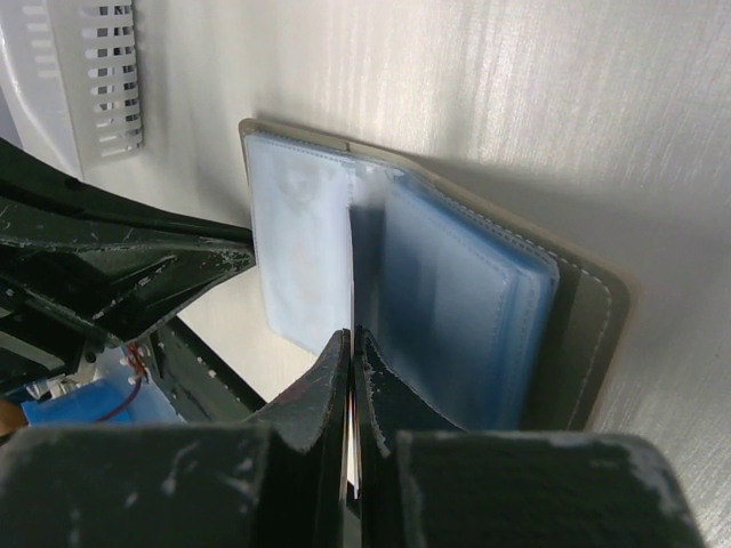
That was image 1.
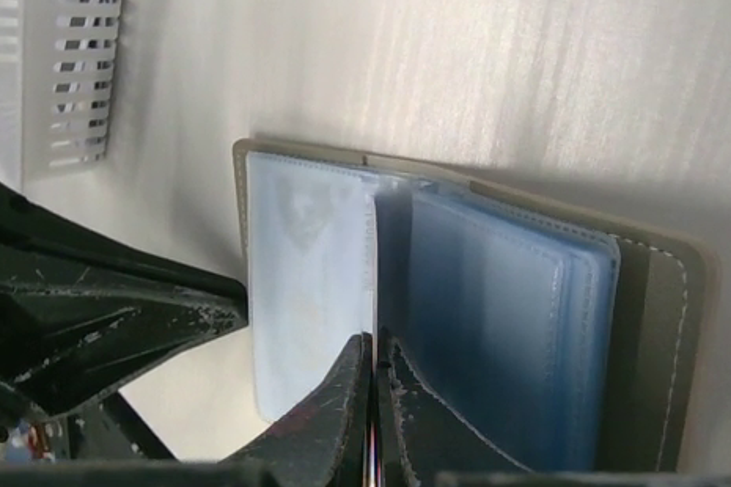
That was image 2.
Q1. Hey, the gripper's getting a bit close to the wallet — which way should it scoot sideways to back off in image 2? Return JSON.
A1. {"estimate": "left"}

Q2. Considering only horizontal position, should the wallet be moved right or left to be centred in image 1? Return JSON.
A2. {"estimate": "left"}

